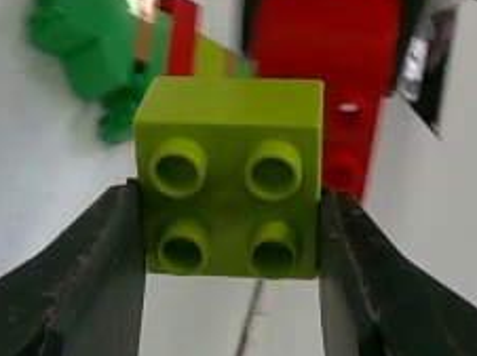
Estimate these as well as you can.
Scanning the photo from top to bottom, do you reach the red lego near (x=319, y=32) before the yellow-green lego near (x=226, y=148)?
A) no
B) yes
Answer: B) yes
Which direction, right or left, should a viewer glance to move from the red lego near (x=319, y=32) over to the yellow-green lego near (x=226, y=148) in this picture?
A) left
B) right
Answer: A) left
Listing them left to right as the camera sees them, which should I name first, the red lego near (x=319, y=32) or the yellow-green lego near (x=226, y=148)?
A) the red lego
B) the yellow-green lego
Answer: B) the yellow-green lego
